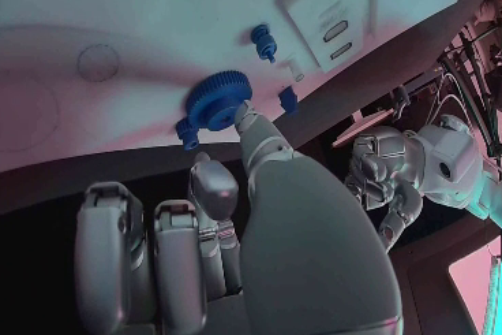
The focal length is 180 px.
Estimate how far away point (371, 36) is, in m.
0.154
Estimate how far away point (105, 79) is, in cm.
7.7
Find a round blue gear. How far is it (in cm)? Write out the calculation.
Location: (213, 104)
Edge pixels: (197, 128), (237, 71)
Size in the image = √((237 − 197)² + (128 − 71)²) = 70 px
Actual size ≈ 5.4 cm
Distance = focal length × actual size / size in the image = 180 × 5.4 / 70 = 13.9 cm
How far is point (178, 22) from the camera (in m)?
0.075
